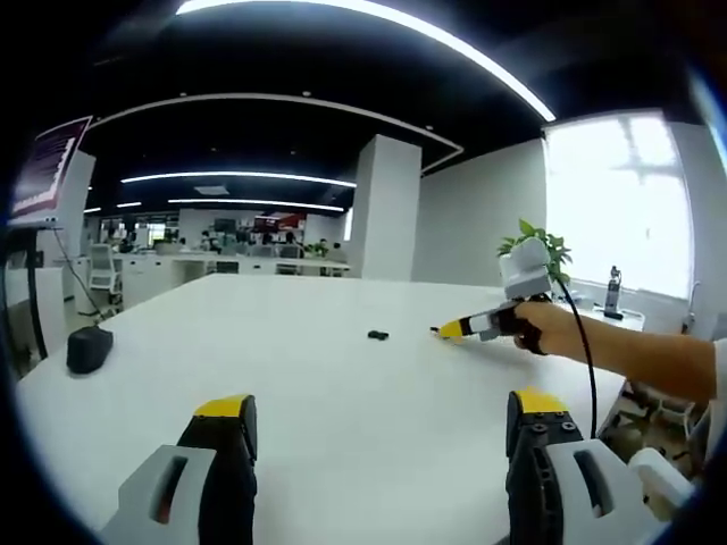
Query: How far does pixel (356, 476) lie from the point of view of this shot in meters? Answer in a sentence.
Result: I'd say 0.10m.
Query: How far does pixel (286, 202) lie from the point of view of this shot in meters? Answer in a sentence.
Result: I'd say 5.02m.
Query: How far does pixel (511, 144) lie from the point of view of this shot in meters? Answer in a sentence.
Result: I'd say 2.24m.
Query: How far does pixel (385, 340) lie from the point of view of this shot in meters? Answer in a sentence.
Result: I'd say 0.34m.
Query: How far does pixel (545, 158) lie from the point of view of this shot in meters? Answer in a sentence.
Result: I'd say 1.85m.
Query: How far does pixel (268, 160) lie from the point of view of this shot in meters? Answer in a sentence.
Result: I'd say 3.78m.
